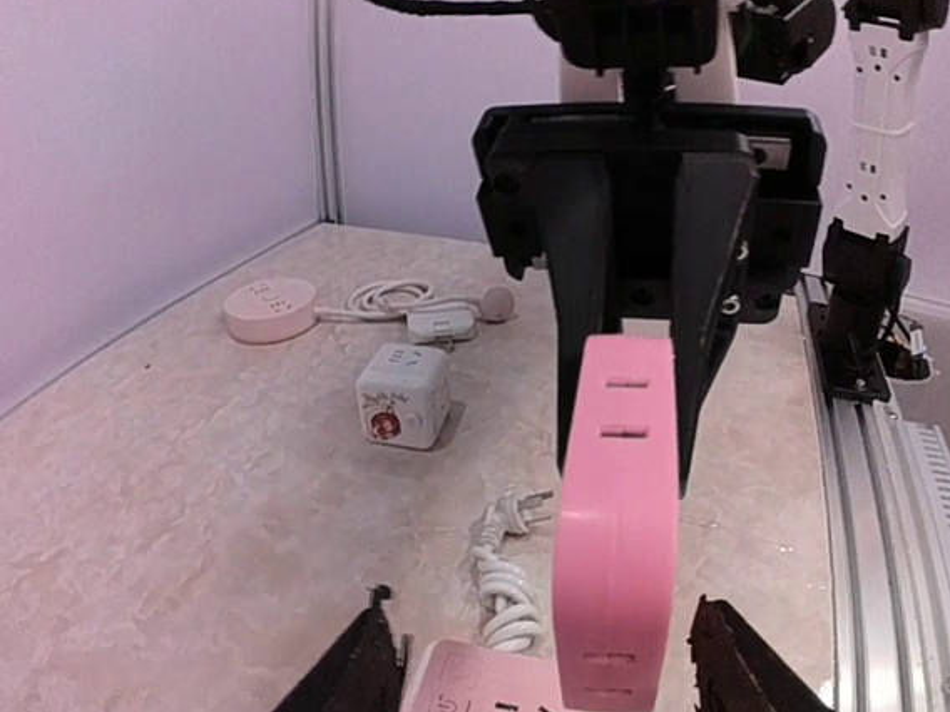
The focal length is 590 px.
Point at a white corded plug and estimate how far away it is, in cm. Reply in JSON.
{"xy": [514, 630], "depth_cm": 26.6}
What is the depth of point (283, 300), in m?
0.577
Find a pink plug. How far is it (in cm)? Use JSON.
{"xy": [614, 555], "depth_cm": 7.4}
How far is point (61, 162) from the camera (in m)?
0.454
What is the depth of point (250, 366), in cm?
51.4
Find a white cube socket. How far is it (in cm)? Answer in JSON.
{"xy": [403, 390], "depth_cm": 40.3}
